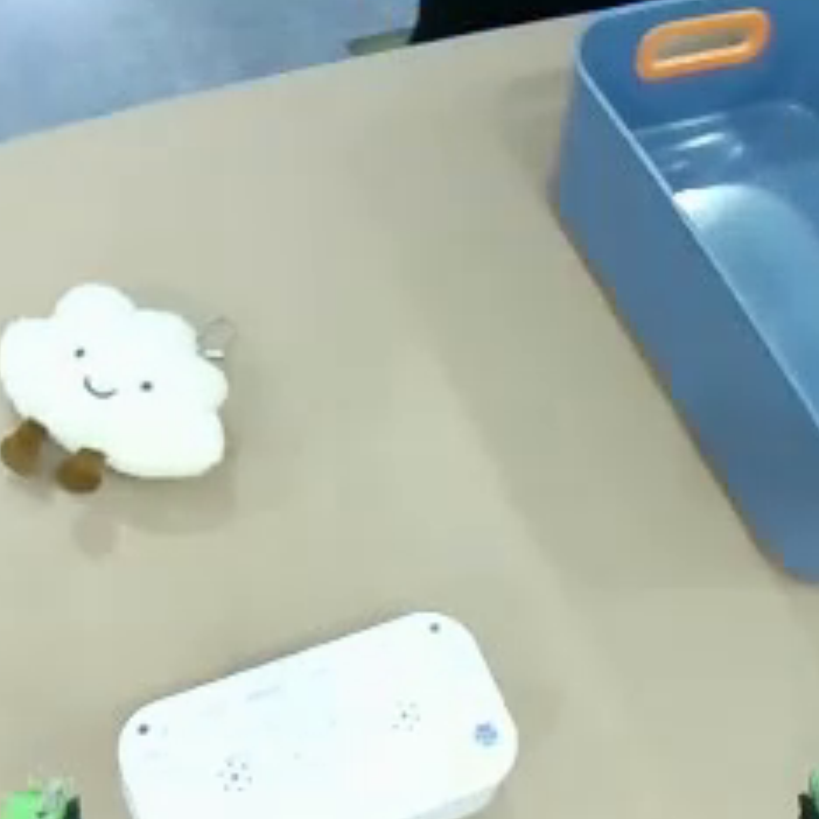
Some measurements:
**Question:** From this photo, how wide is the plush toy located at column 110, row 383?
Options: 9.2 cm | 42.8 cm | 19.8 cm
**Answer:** 9.2 cm

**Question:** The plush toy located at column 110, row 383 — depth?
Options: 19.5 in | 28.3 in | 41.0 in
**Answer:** 19.5 in

